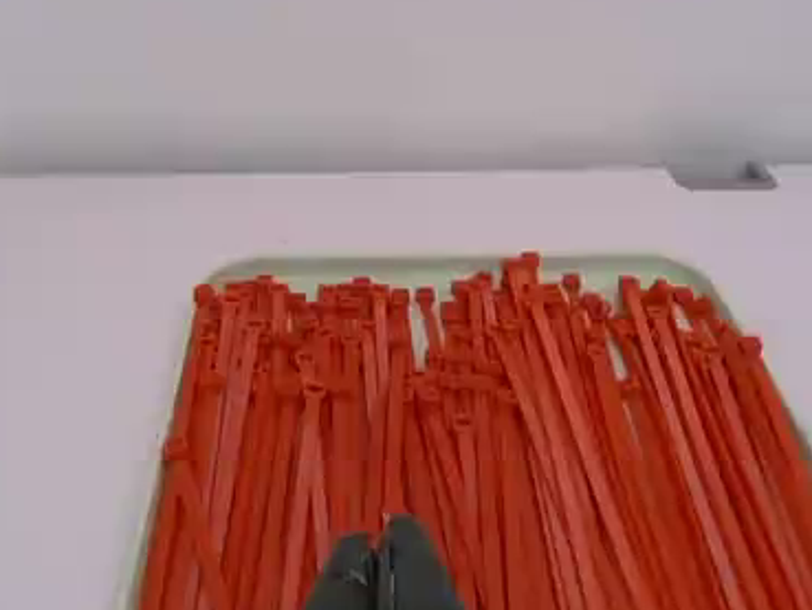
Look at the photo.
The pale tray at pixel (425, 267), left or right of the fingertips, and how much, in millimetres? 25 mm to the right
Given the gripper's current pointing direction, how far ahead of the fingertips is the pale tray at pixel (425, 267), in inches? 13.5 in
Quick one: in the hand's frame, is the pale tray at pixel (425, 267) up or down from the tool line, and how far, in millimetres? 136 mm down
